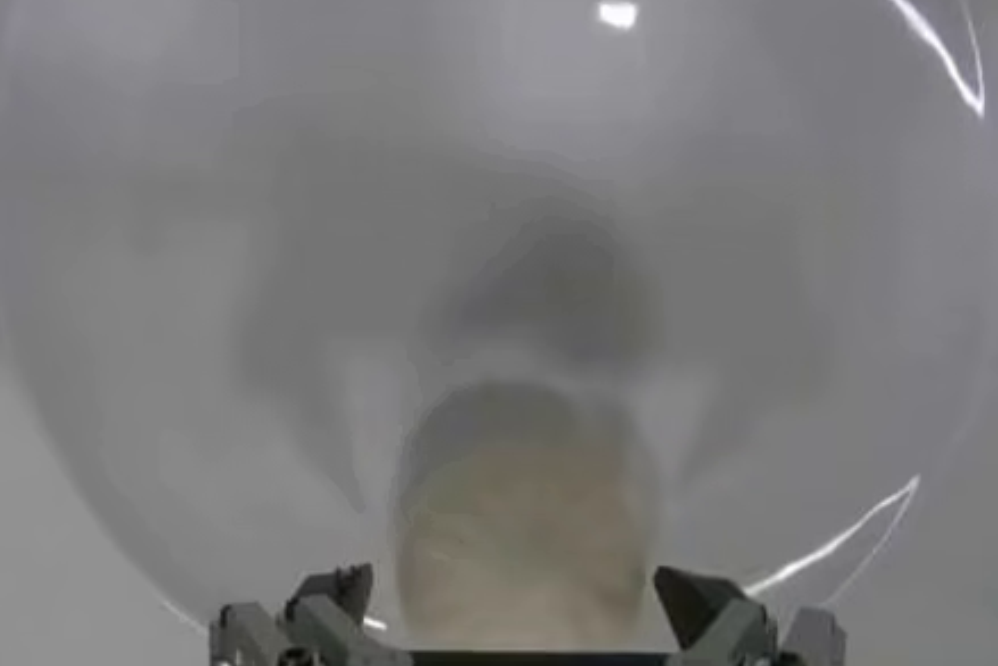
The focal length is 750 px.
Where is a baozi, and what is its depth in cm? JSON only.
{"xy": [524, 526], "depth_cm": 25.1}
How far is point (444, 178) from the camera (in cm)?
24.7
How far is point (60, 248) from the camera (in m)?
0.23
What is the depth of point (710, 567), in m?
0.27
